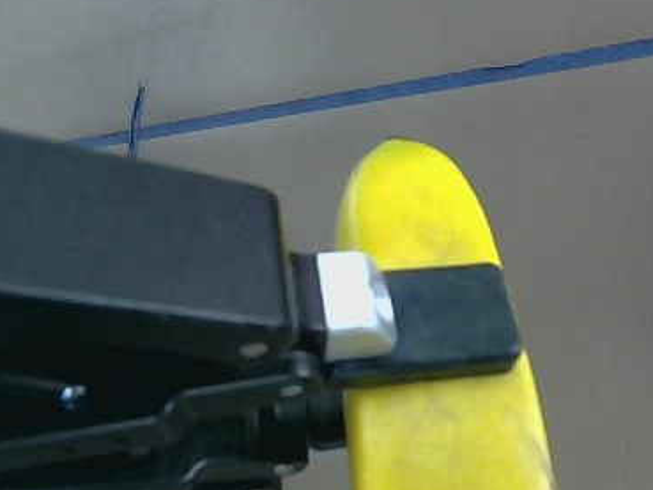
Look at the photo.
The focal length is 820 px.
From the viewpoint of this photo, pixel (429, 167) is 15.8 centimetres away.
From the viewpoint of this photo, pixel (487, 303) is 13.4 centimetres away.
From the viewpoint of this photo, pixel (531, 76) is 45.7 centimetres away.
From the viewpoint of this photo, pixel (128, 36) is 66.0 centimetres away.
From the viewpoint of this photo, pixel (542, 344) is 42.2 centimetres away.
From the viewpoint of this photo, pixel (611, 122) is 42.6 centimetres away.
